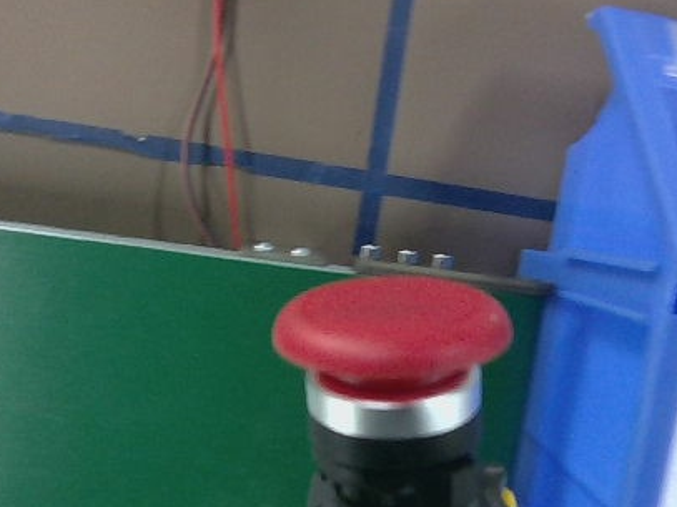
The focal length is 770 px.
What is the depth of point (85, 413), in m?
0.290
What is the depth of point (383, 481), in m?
0.135
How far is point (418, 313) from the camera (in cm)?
13.8
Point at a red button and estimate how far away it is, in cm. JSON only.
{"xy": [391, 338], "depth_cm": 13.1}
